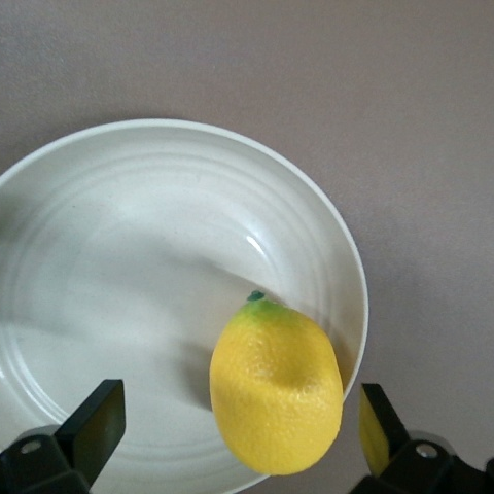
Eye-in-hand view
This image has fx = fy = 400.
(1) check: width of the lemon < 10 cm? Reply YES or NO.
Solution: YES.
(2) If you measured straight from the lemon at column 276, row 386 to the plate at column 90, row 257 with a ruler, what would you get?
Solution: ~10.5 cm.
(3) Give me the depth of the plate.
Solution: ~18.8 cm.
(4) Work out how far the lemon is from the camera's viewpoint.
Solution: ~16.4 cm.
